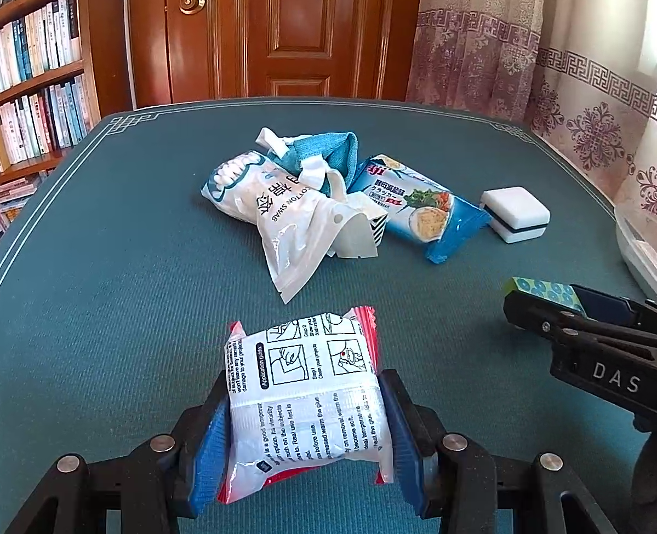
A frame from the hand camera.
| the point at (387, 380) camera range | 10 centimetres |
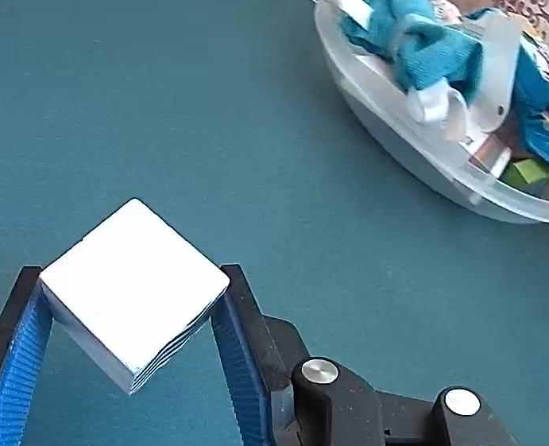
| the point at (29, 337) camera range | 9 centimetres |
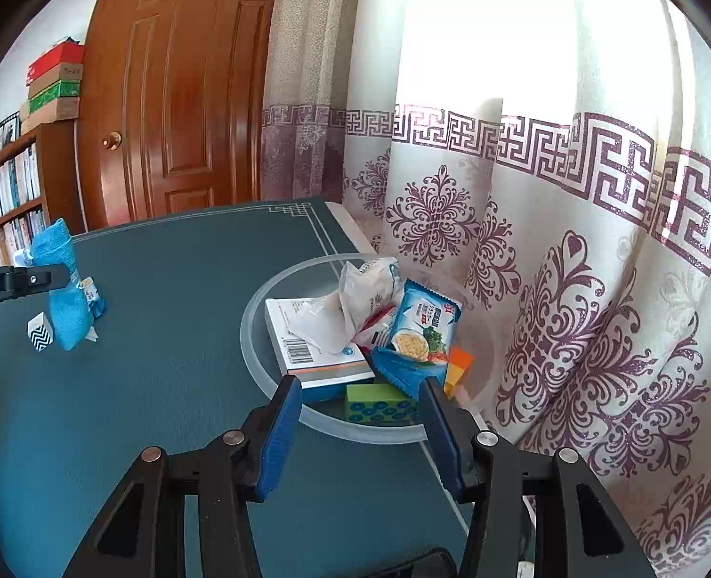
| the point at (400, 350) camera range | 18 centimetres |
